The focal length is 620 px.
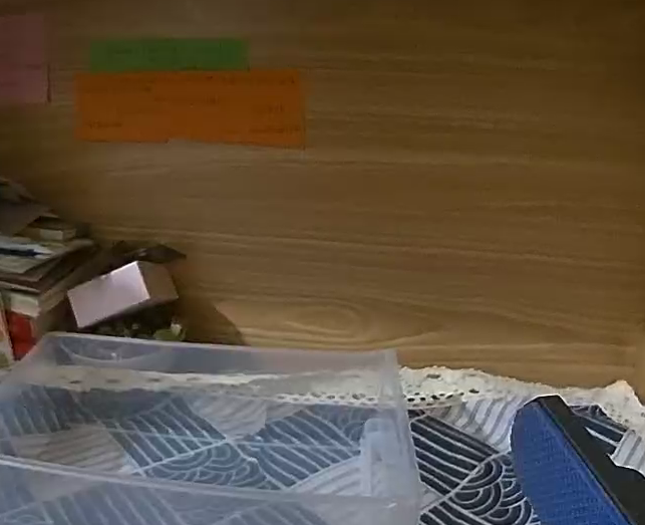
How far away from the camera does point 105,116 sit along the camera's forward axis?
516mm

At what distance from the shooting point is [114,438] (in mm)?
432

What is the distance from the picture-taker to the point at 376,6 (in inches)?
18.02

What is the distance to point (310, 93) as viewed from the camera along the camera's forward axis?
0.488 metres

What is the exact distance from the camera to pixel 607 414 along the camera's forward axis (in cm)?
46.2

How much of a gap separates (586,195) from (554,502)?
17.17 inches

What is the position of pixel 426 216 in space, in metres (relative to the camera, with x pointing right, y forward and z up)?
(0.087, 0.509, 0.038)

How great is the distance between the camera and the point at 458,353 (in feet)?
1.781

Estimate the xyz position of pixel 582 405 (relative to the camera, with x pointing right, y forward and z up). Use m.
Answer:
(0.219, 0.477, -0.120)

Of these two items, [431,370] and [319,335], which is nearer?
[431,370]

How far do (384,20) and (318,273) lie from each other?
0.723 feet

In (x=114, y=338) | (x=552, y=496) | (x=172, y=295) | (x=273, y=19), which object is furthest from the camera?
(x=172, y=295)

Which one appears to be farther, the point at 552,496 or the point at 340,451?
the point at 340,451

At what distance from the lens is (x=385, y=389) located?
41.3 cm

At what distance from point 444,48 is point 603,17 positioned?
0.447 feet

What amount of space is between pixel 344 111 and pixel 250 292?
0.181m

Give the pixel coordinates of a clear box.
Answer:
[208, 459]

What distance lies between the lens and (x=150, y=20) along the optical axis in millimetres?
483
